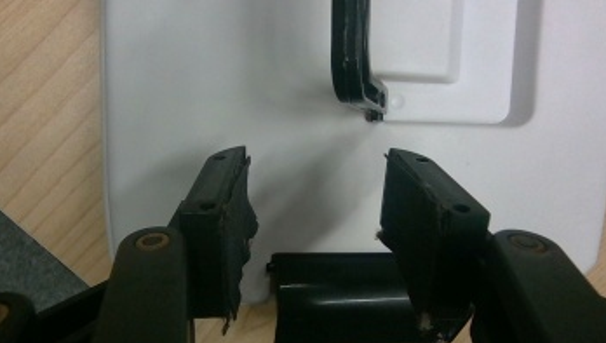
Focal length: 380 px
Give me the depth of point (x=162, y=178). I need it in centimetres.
About 12.3 cm.
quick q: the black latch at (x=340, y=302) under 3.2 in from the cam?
No.
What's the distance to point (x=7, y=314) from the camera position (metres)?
About 0.054 m.
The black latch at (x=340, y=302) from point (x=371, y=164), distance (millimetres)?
About 47 mm.
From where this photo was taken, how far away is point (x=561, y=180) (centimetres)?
About 14.4 cm.
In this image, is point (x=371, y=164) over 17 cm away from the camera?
No.
